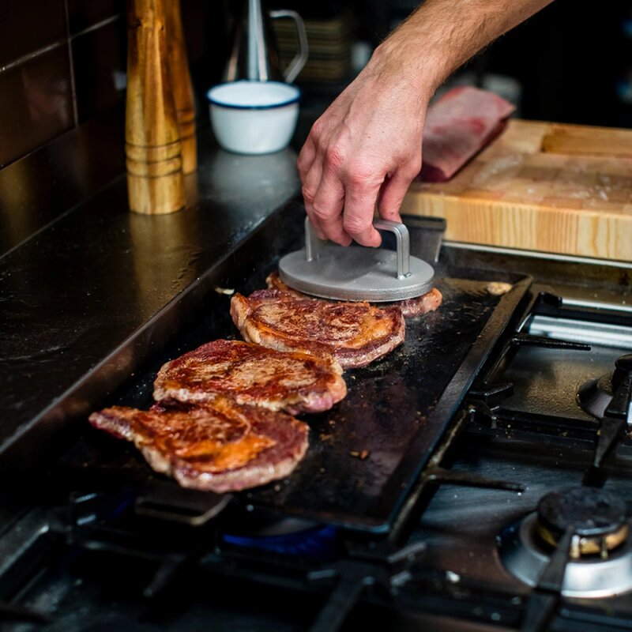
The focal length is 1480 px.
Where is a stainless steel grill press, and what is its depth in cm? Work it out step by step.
Location: (358, 268)
Opposite edges: (279, 265), (434, 272)
Span in pixels = √((434 − 279)² + (272 − 265)²) = 155 px
Real span ≈ 16.2 cm
Distance = focal length × real span ÷ span in pixels = 1480 × 16.2 ÷ 155 = 154.7 cm
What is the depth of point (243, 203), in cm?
174.4
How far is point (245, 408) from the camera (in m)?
1.311
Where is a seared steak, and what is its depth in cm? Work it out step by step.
Location: (211, 442)
Opposite edges: (91, 422), (304, 453)
Span in pixels = √((304 − 91)² + (453 − 422)²) = 215 px
Real span ≈ 18.2 cm
Distance = focal length × real span ÷ span in pixels = 1480 × 18.2 ÷ 215 = 125.3 cm
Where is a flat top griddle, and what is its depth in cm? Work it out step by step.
Location: (364, 420)
Opposite edges: (83, 471), (525, 291)
Span in pixels = √((525 − 83)² + (471 − 291)²) = 477 px
Real span ≈ 42.8 cm
Distance = focal length × real span ÷ span in pixels = 1480 × 42.8 ÷ 477 = 132.8 cm
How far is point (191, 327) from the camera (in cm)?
149.8
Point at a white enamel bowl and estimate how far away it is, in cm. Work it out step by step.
Location: (253, 115)
Opposite edges: (211, 116), (298, 114)
Span in pixels = √((298 − 211)² + (116 − 114)²) = 87 px
Real span ≈ 11.2 cm
Distance = focal length × real span ÷ span in pixels = 1480 × 11.2 ÷ 87 = 190.5 cm
